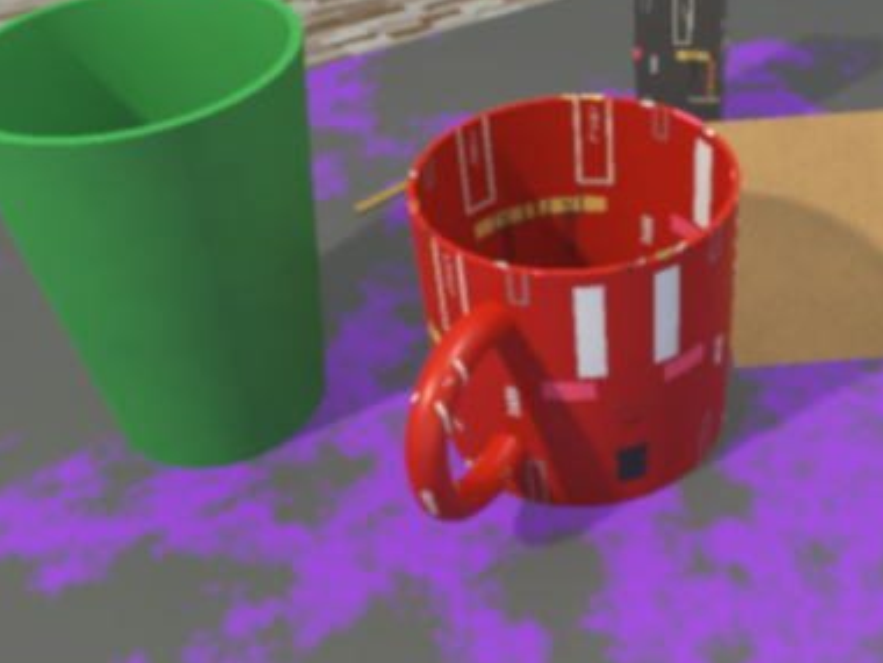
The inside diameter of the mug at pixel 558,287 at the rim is 8.1 centimetres.
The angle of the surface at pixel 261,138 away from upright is 7 deg.
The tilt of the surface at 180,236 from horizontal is 83 deg.
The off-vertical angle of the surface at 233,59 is 7 deg.
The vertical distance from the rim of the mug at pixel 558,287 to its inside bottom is 7.4 centimetres.
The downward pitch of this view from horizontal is 39 deg.
